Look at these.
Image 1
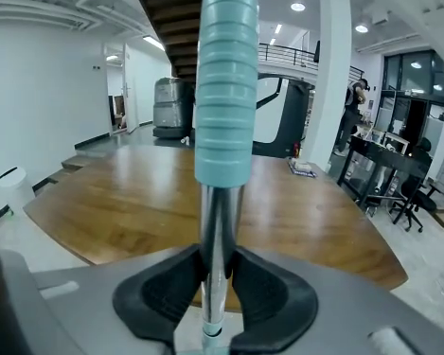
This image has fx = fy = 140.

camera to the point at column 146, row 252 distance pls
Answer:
21.3 centimetres
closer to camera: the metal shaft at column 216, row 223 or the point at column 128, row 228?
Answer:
the metal shaft at column 216, row 223
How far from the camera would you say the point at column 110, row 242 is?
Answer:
21.4 centimetres
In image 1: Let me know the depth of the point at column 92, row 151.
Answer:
184.4 centimetres
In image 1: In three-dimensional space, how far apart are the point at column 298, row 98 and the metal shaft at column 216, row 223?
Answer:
177.3 centimetres
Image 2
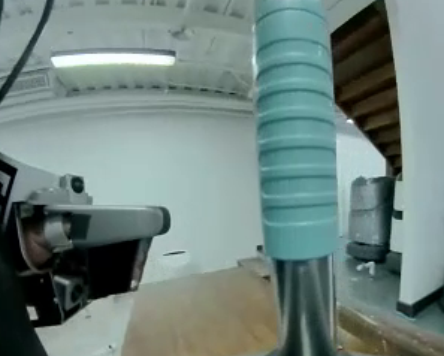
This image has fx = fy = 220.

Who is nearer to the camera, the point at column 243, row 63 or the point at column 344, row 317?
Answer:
the point at column 344, row 317
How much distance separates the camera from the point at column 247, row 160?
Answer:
367.5 centimetres
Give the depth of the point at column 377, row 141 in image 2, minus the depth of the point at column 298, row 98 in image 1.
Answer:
130.8 centimetres
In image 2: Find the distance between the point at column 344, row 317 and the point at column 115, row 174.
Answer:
321.0 centimetres
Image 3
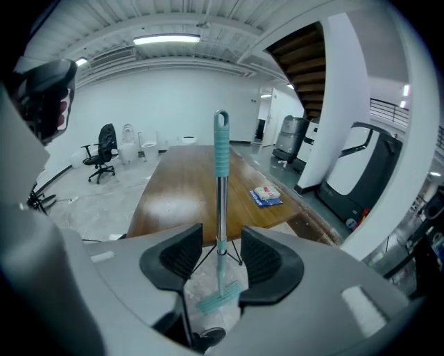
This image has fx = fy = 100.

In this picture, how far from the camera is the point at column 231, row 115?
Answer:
303.3 centimetres
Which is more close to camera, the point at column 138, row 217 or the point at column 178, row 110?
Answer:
the point at column 138, row 217
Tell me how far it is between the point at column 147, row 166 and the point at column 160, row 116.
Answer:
145.1 centimetres
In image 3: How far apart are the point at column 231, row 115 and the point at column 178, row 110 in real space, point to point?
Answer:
157.6 centimetres
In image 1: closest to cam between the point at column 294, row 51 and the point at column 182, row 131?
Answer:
the point at column 182, row 131
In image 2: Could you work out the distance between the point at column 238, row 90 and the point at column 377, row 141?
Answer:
217.1 centimetres
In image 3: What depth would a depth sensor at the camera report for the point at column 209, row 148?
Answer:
96.0 centimetres
